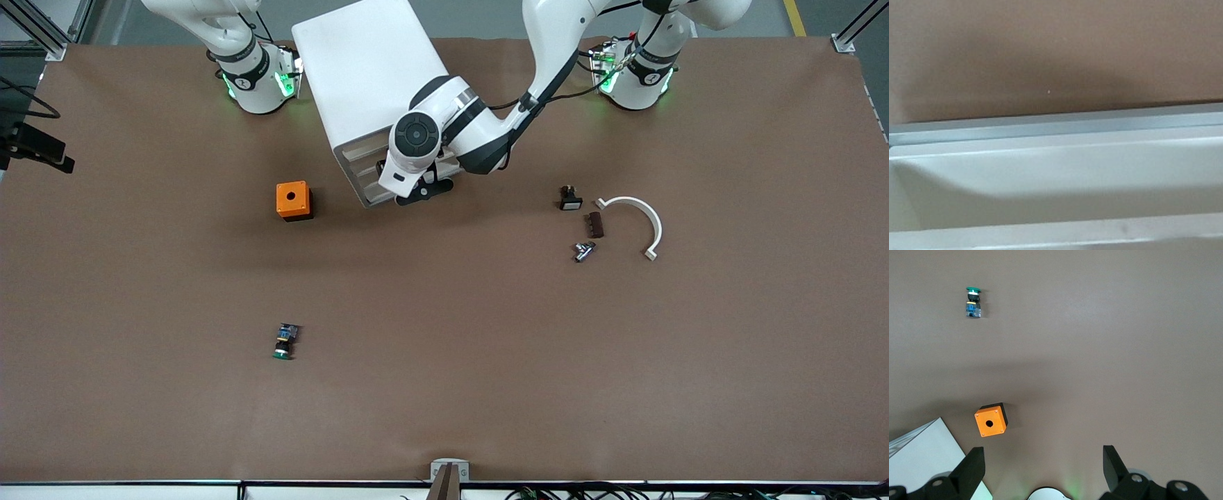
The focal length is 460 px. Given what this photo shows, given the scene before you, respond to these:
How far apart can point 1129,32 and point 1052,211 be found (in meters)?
0.115

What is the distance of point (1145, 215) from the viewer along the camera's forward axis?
0.864ft

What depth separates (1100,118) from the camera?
0.788 ft

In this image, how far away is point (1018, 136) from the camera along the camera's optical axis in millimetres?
252

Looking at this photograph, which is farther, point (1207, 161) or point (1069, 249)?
point (1207, 161)

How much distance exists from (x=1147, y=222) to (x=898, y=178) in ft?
0.481

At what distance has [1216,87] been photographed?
0.236m

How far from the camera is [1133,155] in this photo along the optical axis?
0.241m

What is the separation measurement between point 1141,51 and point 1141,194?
0.269ft

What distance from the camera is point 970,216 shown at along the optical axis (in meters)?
0.277

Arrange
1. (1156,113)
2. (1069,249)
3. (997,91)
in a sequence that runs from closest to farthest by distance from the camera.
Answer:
(1069,249), (1156,113), (997,91)

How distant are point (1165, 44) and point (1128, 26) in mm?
21

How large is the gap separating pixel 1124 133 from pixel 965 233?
0.307 ft

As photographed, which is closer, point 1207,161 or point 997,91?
point 1207,161

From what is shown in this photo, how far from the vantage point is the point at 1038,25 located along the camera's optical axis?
0.773 feet

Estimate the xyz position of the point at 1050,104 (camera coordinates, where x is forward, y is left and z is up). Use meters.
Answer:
(0.260, 0.002, 0.011)

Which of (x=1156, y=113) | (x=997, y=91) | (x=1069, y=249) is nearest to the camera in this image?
(x=1069, y=249)

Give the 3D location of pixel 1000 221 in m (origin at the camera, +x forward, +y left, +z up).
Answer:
(0.276, 0.031, -0.057)

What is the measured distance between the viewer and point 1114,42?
233mm

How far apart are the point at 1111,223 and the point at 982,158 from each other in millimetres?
95

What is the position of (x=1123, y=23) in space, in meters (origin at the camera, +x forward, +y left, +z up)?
(0.227, -0.034, 0.051)

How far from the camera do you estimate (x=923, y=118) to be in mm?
279

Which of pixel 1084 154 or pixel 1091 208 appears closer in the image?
pixel 1084 154
